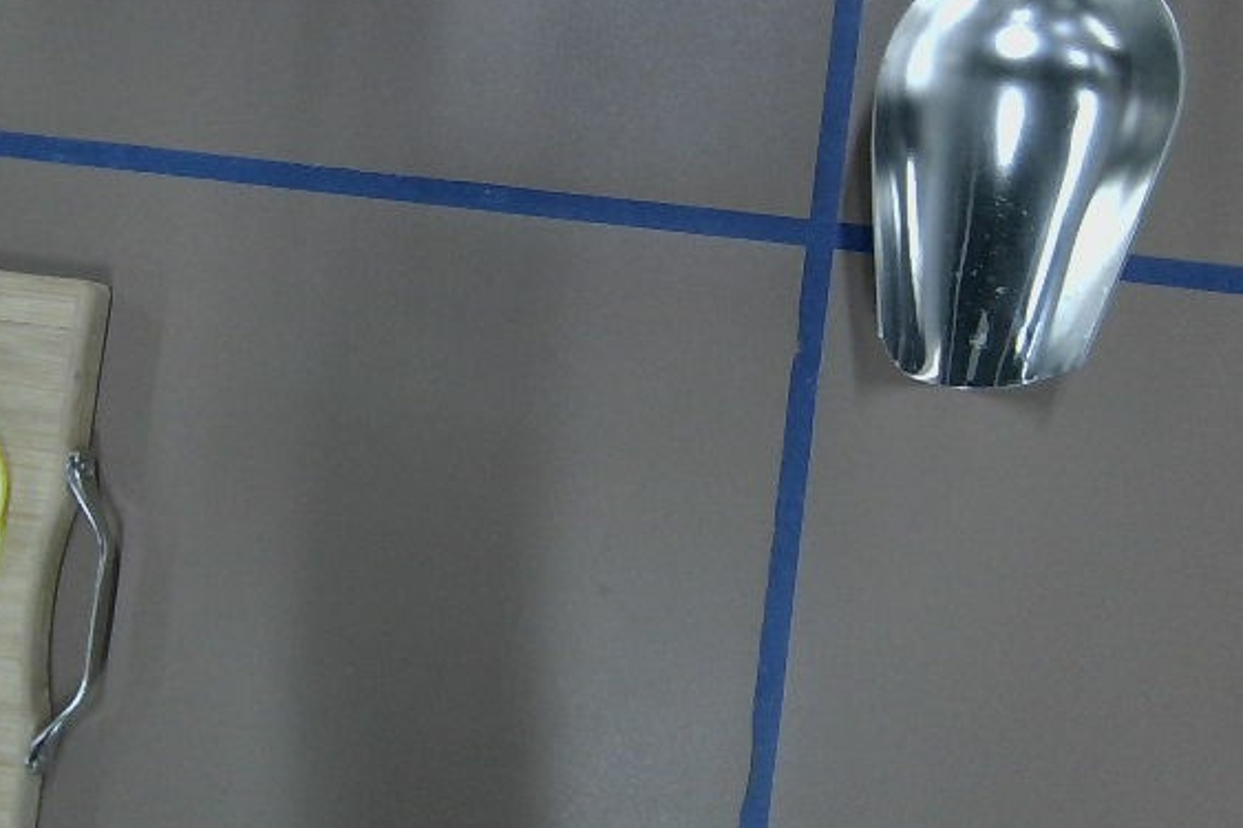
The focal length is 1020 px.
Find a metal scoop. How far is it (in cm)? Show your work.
Position in the image: (1021, 166)
Edge pixels: (885, 49), (1165, 159)
Span in pixels = sqrt((1165 - 885)^2 + (159 - 49)^2) = 301 px
Physical span: about 9.6 cm
Distance = focal length * physical span / span in pixels = 1020 * 9.6 / 301 = 32.5 cm
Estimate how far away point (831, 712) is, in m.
0.363
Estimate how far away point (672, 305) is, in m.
0.373
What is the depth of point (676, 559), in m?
0.369
